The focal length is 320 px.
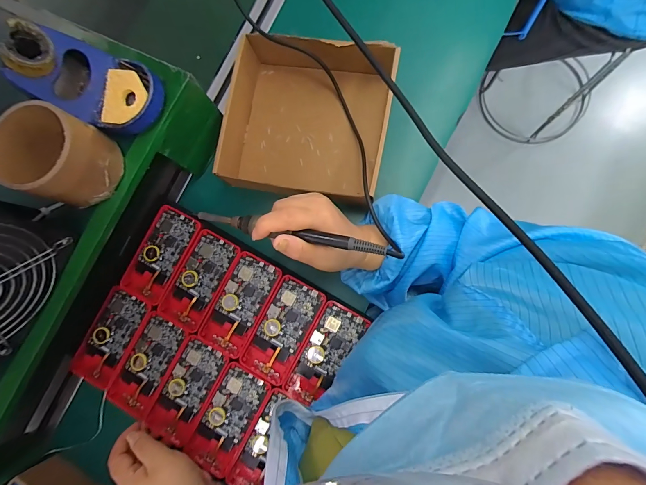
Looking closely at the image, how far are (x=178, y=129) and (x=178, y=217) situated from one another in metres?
0.12

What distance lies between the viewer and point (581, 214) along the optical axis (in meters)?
1.05

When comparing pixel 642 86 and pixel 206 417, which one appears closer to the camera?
pixel 206 417

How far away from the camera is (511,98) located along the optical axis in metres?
1.09

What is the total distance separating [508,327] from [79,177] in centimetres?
37.6

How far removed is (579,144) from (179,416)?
1.35 meters

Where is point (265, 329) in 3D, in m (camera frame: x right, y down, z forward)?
(-0.070, 0.106, 0.387)

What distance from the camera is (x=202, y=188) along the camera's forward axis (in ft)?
1.45

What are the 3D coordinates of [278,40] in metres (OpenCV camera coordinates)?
(-0.053, -0.244, 0.384)

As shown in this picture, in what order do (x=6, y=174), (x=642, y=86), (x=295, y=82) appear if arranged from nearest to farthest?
1. (x=6, y=174)
2. (x=295, y=82)
3. (x=642, y=86)

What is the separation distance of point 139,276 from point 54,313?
0.10 meters

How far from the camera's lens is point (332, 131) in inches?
16.78

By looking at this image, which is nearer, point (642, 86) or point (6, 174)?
point (6, 174)

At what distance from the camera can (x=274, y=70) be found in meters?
0.45

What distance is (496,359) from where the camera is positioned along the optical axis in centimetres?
18.3

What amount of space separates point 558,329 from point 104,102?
44.1 cm

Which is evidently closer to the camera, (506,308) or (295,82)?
(506,308)

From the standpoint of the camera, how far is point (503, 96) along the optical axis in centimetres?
110.0

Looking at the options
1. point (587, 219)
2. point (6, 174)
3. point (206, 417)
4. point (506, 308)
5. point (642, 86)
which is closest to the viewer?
point (506, 308)

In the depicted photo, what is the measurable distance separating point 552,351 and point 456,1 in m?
0.50

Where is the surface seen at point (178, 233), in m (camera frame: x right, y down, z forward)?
(-0.189, -0.012, 0.420)

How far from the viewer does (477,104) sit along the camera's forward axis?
1106 mm

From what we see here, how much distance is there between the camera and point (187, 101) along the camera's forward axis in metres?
0.35
